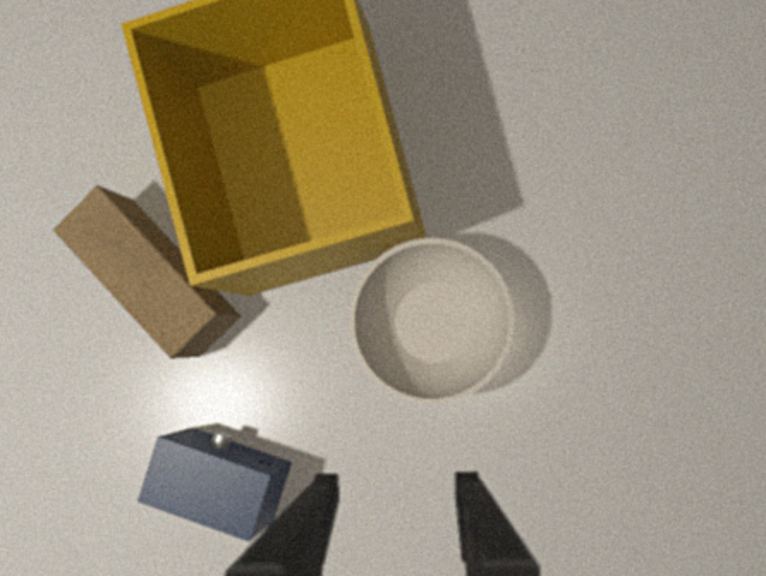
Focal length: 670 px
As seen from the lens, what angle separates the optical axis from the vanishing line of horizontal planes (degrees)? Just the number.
80
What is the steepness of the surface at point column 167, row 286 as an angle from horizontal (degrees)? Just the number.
0
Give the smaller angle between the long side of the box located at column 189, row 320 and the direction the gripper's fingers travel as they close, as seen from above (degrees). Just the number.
47
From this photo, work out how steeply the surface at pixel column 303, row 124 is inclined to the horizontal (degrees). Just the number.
0
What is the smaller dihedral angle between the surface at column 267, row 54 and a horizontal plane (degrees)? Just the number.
90
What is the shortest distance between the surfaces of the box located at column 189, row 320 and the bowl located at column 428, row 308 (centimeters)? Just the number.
7.4
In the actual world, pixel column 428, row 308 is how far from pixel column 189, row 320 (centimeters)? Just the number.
13.6
